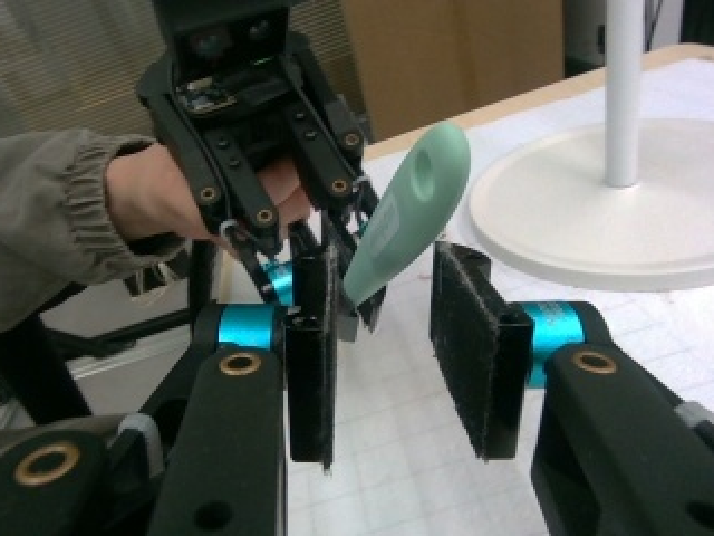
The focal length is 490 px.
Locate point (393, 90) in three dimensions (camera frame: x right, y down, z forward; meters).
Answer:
(0.143, -0.697, 1.911)

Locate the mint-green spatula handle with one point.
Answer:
[404, 219]

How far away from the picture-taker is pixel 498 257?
0.327 metres

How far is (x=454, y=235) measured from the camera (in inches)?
14.40

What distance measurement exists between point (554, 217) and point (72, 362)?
1.628 metres

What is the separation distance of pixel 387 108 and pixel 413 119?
0.388 feet

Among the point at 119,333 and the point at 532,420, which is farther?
the point at 119,333

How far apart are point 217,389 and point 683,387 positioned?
0.751 ft

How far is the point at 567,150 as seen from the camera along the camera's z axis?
1.312 ft

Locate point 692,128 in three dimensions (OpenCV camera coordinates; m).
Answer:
(0.253, -0.105, 0.374)

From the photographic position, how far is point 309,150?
19.0 cm

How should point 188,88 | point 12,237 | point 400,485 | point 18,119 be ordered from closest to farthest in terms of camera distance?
point 188,88, point 400,485, point 12,237, point 18,119

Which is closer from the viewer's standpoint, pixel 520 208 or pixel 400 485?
pixel 400 485

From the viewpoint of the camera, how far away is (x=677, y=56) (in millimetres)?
546

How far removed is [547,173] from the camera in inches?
14.98

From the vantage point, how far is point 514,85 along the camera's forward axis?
6.240 feet

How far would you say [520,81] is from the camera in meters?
1.896

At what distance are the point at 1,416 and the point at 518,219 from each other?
5.256 feet
